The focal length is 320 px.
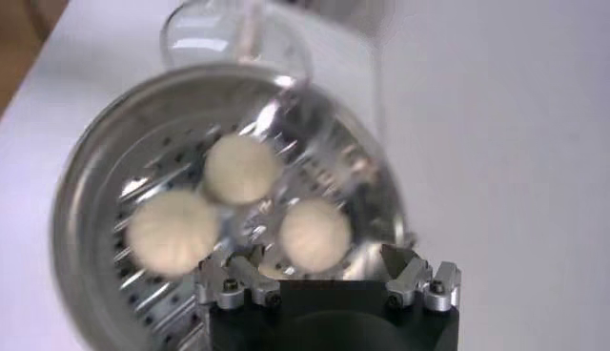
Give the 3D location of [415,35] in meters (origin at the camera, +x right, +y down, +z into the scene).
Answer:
(0.213, -0.286, 0.629)

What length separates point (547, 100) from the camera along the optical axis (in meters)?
0.35

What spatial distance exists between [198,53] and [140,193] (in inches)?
14.86

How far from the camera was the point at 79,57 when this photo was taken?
0.49 meters

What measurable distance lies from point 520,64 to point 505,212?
18.7cm

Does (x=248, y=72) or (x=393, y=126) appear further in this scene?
(x=393, y=126)

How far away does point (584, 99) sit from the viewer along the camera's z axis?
0.32m

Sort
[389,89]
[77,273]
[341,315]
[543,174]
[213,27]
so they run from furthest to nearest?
[389,89]
[213,27]
[543,174]
[77,273]
[341,315]

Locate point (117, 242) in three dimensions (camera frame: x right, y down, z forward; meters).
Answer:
(-0.168, 0.056, 0.277)

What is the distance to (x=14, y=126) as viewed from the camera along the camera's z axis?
0.42 metres

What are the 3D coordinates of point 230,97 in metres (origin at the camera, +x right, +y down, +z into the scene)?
(-0.087, -0.090, 0.350)

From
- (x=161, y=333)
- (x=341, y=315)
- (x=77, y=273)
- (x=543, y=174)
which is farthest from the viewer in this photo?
(x=543, y=174)

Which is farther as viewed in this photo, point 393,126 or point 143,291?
point 393,126

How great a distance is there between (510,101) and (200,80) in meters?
0.37

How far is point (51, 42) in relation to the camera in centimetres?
48.8

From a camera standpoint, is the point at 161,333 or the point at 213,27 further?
the point at 213,27

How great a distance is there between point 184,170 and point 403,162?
0.40 metres

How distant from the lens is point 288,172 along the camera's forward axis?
0.37 metres

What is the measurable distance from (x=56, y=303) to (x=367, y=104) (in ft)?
2.05

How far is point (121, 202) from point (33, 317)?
0.621ft

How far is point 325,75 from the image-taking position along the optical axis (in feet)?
2.27

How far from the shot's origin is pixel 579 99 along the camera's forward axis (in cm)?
32.3

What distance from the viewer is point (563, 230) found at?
31.3 cm
